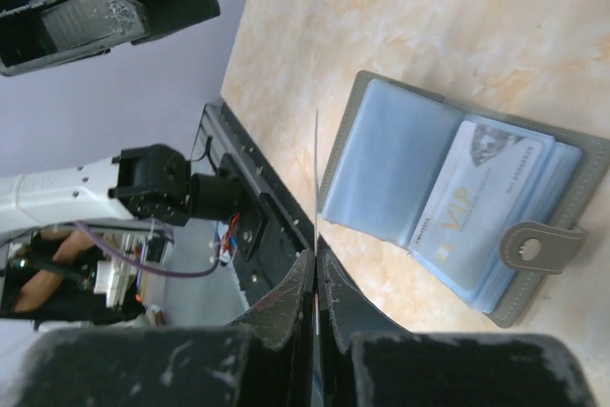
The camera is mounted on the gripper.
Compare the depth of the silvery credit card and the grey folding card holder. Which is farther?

the silvery credit card

